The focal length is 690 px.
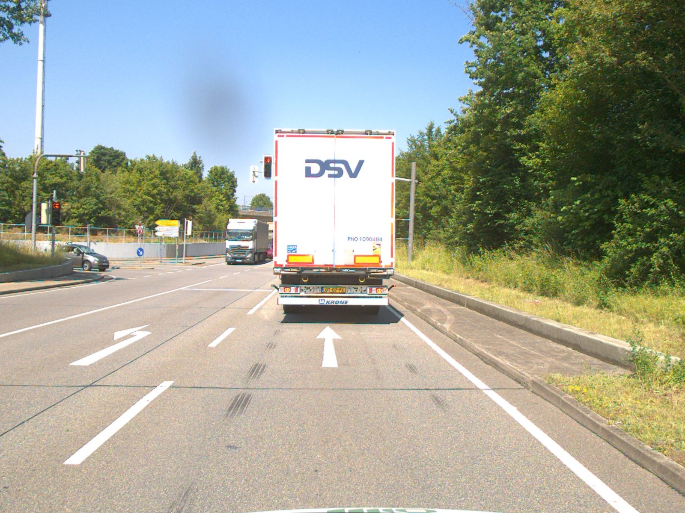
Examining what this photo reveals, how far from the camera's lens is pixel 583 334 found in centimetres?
1027

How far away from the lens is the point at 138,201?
7431 cm

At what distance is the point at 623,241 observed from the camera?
13.9 metres

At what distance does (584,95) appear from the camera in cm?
1697

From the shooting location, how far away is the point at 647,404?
6.62m

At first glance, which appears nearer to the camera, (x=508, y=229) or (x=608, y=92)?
(x=608, y=92)

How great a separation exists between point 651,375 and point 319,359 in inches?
178

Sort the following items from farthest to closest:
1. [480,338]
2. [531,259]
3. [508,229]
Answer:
[508,229]
[531,259]
[480,338]

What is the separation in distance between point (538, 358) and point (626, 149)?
8479mm

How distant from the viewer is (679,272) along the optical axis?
13.0m

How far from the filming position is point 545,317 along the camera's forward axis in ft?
43.7

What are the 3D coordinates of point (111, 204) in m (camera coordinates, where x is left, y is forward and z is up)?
(23.82, 71.42, 5.16)

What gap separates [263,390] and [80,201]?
6458 centimetres

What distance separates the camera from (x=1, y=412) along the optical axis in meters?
6.47

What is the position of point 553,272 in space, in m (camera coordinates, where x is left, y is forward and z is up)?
(-5.36, 17.53, -0.40)

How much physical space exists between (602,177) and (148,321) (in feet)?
38.3

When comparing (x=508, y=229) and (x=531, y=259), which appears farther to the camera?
(x=508, y=229)

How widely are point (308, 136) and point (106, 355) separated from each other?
6280mm

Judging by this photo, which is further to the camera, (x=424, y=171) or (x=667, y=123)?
(x=424, y=171)

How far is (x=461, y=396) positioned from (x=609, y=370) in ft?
7.32

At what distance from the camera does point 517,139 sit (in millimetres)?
24703

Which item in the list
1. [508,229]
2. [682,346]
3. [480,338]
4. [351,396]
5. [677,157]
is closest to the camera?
[351,396]

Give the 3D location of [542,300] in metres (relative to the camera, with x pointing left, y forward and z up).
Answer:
(-4.81, 16.60, -1.00)
